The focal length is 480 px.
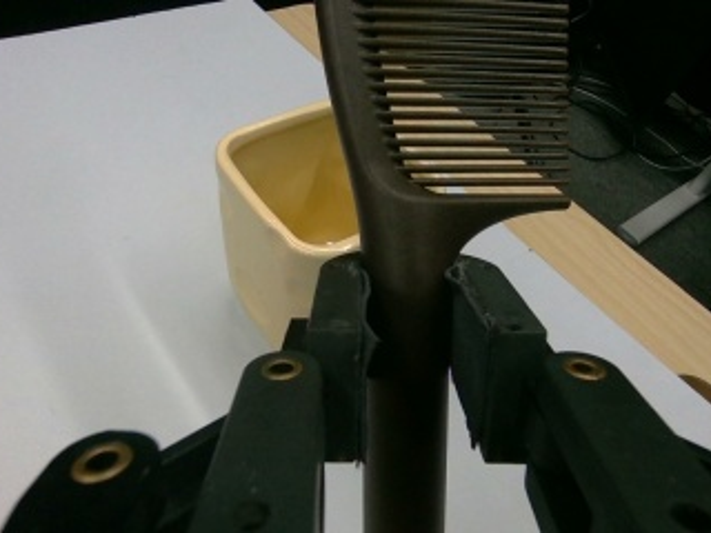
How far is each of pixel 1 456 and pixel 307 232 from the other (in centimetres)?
18.6

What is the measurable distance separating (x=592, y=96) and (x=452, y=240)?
187.1cm

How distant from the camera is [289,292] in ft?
0.66

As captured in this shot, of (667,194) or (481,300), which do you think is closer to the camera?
(481,300)

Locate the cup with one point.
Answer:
(285,223)

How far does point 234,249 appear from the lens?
233mm

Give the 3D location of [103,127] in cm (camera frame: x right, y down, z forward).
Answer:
(-18.9, -10.4, 36.4)

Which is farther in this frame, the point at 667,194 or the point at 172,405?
the point at 667,194

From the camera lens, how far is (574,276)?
0.36 metres

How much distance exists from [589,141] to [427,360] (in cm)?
171.0

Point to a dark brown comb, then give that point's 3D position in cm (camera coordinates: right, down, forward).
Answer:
[452, 123], at (1.9, -2.8, 9.5)

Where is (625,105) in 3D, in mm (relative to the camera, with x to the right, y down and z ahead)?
(889, -530, 1559)

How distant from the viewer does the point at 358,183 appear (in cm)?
9.5

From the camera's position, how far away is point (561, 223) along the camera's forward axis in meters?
0.39

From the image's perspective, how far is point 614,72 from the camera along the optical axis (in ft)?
5.18

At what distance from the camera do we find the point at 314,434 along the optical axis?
0.06 meters

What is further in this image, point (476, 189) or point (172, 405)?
point (172, 405)

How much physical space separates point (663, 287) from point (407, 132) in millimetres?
357

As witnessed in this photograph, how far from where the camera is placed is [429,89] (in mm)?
95
